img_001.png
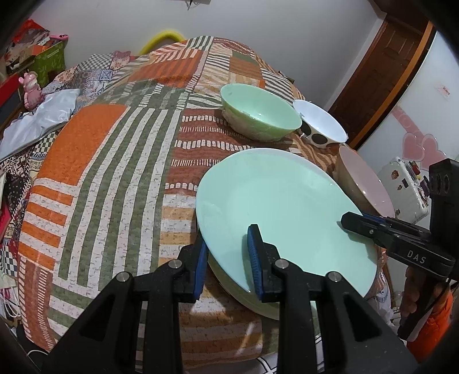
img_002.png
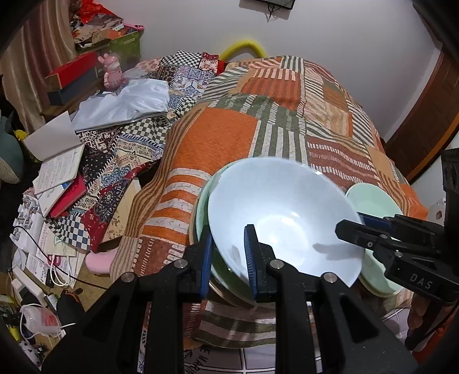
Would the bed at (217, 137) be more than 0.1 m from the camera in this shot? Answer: yes
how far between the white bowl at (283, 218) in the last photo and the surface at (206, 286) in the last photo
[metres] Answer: ~0.12 m
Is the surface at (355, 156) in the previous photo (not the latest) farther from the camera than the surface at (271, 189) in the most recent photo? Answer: yes
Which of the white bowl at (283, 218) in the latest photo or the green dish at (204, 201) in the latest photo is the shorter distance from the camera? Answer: the green dish
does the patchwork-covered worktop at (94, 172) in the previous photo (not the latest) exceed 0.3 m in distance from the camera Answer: no
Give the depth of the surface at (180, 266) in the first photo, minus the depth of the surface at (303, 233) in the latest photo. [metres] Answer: -0.09 m
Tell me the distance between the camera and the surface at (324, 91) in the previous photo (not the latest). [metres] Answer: ~1.85 m
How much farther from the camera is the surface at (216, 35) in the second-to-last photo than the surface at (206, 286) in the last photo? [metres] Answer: 1.04 m
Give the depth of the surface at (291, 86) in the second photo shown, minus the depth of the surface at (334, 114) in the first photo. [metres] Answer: -1.47 m
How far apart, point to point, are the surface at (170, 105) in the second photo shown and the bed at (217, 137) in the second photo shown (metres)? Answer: ~0.42 m
